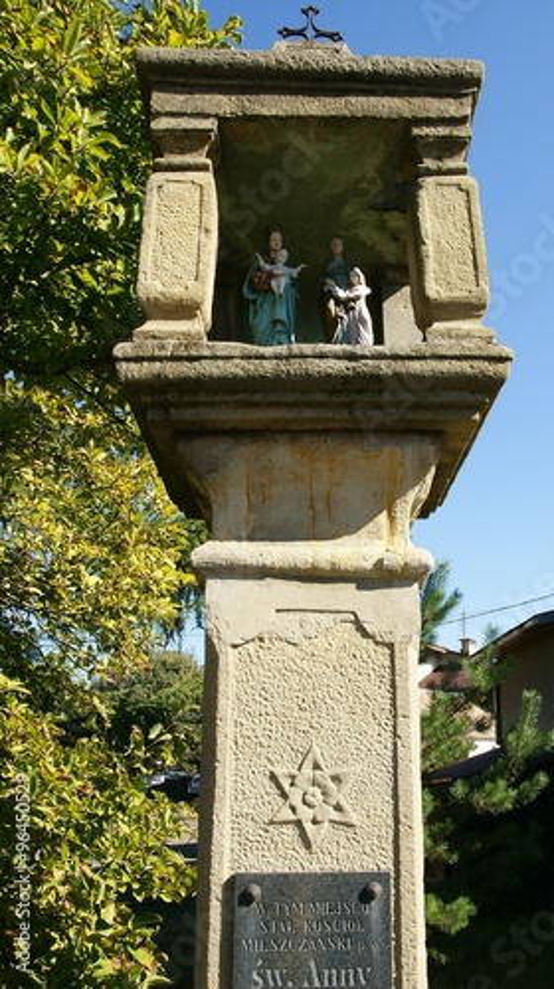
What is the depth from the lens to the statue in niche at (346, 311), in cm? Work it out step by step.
Edge pixels: (354, 267), (362, 346)
Actual size across the line of sight ≈ 30.7 cm
Size in the image = sqrt((362 - 354)^2 + (346 - 267)^2) = 79 px
Focal length ≈ 920 px
Depth = focal length * actual size / size in the image = 920 * 30.7 / 79 = 357.5 cm
